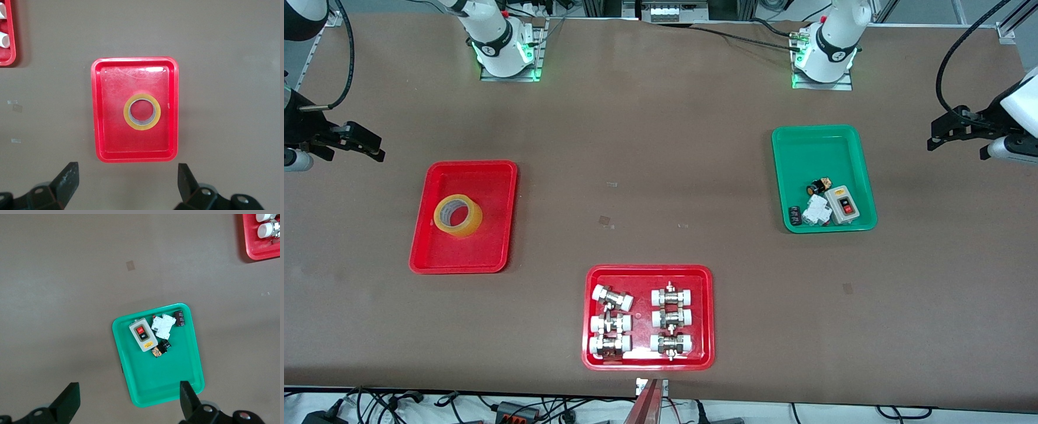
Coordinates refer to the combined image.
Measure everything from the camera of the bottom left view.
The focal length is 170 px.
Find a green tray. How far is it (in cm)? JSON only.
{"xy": [144, 388], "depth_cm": 61.2}
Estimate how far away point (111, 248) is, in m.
0.535
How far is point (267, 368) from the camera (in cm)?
61.3
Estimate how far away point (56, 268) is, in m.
0.539
